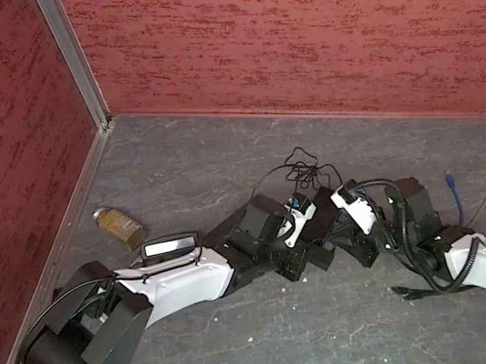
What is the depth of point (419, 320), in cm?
89.3
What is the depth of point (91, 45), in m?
1.10
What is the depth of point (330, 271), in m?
0.96
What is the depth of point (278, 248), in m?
0.79
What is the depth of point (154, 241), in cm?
96.2
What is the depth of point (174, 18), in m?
1.04
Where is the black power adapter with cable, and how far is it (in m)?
(302, 165), 1.131 m
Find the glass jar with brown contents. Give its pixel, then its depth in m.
(115, 224), 0.964 m
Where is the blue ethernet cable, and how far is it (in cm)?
(448, 176), 111.4 cm
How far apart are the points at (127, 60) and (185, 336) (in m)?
0.68
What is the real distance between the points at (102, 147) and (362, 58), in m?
0.72
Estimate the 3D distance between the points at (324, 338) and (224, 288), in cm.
31.4
